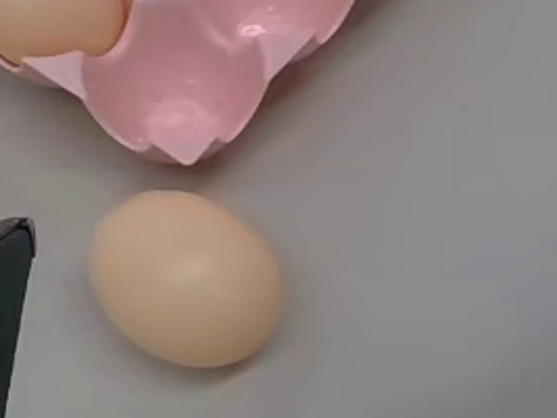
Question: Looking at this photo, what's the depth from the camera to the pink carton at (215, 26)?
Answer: Around 24.0 centimeters.

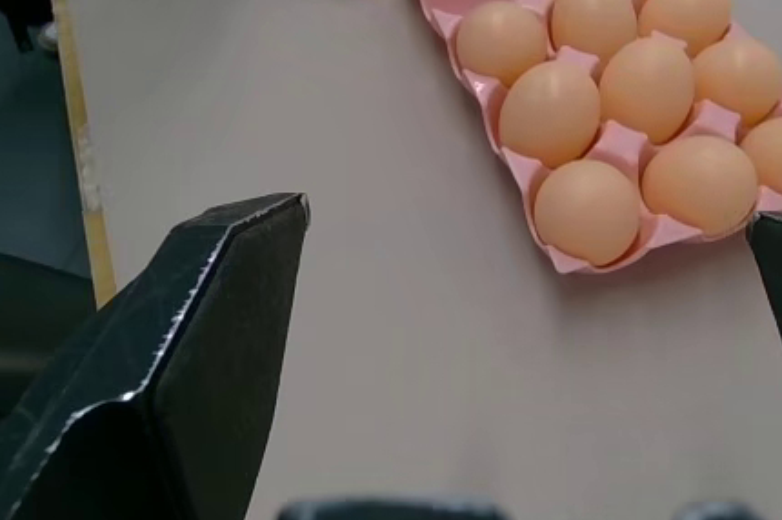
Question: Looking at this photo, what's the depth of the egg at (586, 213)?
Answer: Around 25.3 centimeters.

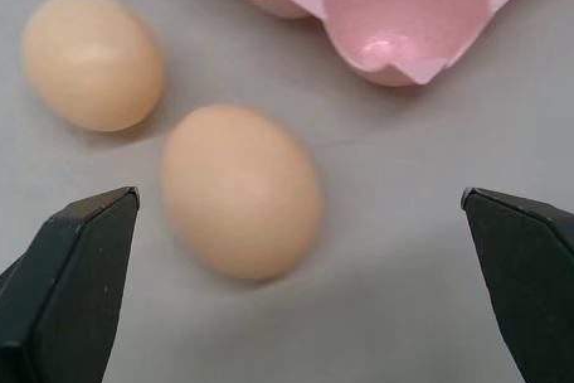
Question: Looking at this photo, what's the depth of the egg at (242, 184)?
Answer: Around 12.1 centimeters.

